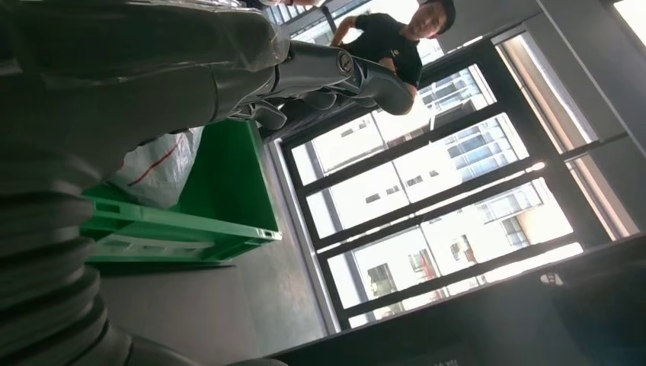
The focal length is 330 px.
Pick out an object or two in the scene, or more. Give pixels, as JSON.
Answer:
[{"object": "box", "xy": [222, 206]}]

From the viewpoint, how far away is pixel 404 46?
6.438ft

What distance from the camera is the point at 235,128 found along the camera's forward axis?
60.8cm
